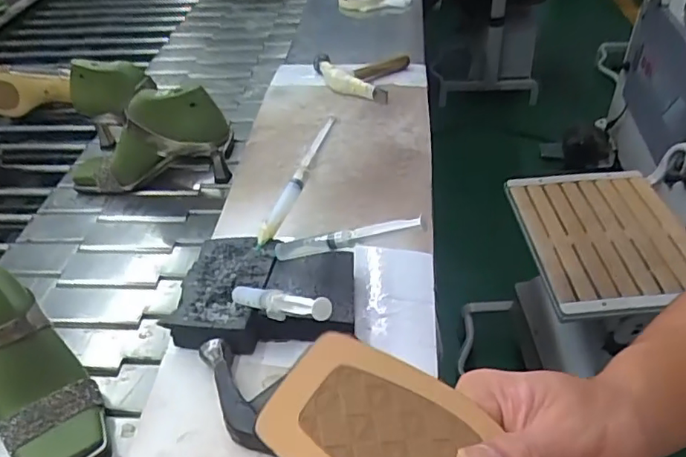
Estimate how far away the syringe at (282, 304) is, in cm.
45.1
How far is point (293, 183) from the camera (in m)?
0.576
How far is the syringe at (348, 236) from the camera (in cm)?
51.6
